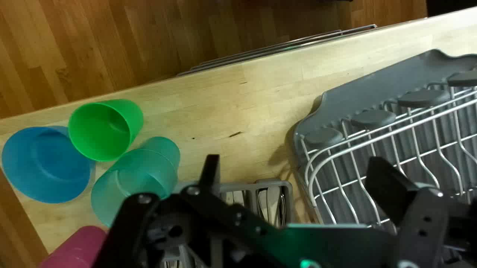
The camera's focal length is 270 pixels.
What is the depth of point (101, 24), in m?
1.19
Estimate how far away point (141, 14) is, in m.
1.18
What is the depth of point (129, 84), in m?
1.27
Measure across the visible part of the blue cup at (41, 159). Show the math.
True span ≈ 12.0 cm
Opposite edges: (18, 131), (74, 198)
Span in the image = √((74 - 18)² + (198 - 131)²) = 87 px
